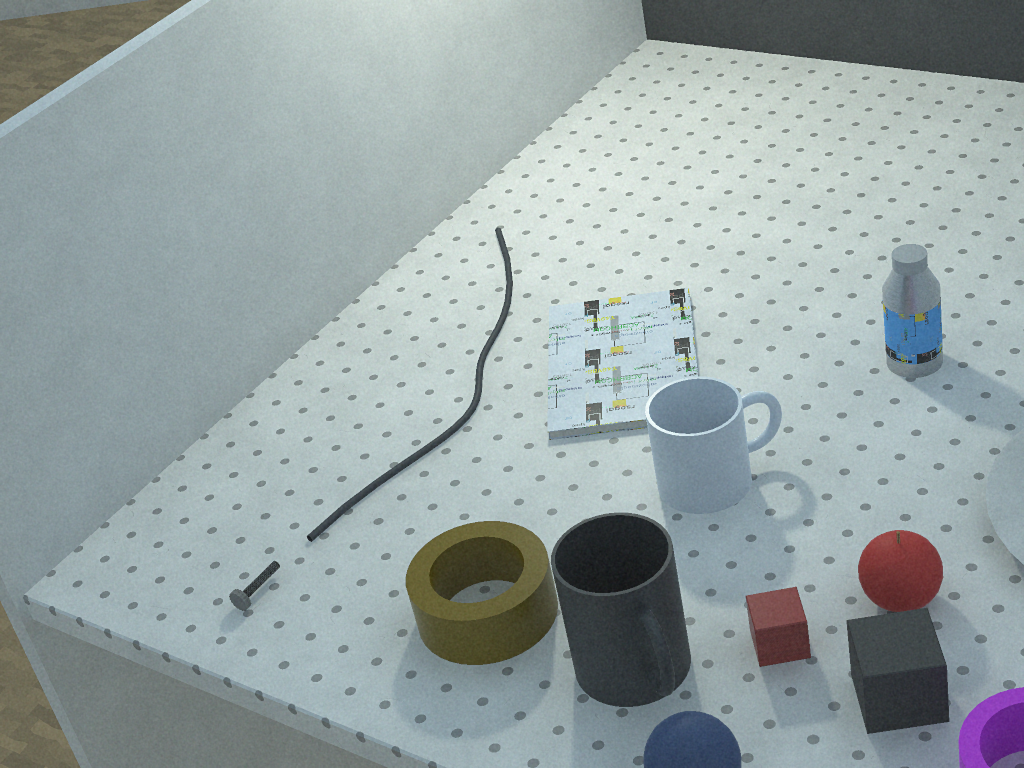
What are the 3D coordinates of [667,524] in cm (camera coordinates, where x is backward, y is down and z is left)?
(-142.2, 11.6, -12.9)

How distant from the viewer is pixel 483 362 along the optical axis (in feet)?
5.416

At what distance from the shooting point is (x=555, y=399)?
157.3 cm

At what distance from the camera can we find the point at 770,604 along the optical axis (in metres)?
1.271

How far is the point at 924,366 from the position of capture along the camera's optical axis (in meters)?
1.514

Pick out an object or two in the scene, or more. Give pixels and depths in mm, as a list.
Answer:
- bolt (244, 595): 1420 mm

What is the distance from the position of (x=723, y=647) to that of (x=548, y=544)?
195 mm

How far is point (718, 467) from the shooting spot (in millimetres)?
1399

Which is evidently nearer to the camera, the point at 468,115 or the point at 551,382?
the point at 551,382

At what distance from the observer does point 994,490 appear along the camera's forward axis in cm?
135.7

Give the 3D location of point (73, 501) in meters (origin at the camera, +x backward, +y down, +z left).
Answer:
(-1.524, 0.104, 0.389)

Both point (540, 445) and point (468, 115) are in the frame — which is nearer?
point (540, 445)

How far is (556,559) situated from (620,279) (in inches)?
21.42

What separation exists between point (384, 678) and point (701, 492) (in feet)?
0.986

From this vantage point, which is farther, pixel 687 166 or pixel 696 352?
pixel 687 166

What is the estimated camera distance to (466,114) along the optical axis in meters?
1.888

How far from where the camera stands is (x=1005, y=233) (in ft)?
5.507

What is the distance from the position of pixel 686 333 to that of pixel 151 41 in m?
0.554
